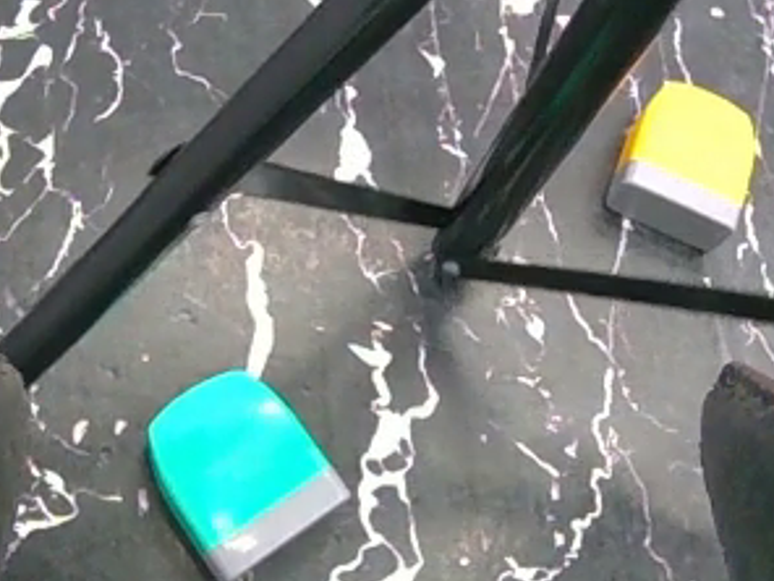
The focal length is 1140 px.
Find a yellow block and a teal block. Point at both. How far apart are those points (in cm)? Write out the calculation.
Yellow block: at (686, 158), depth ≈ 39.3 cm
Teal block: at (241, 472), depth ≈ 31.8 cm
Gap across the image ≈ 17.3 cm
Depth gap = 39.3 - 31.8 = 7.5 cm
Total distance = √(gap across the image² + depth gap²) = √(17.3² + 7.5²) = 18.9 cm
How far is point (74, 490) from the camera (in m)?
0.330
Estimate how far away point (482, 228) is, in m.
0.346
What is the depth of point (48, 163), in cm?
36.9
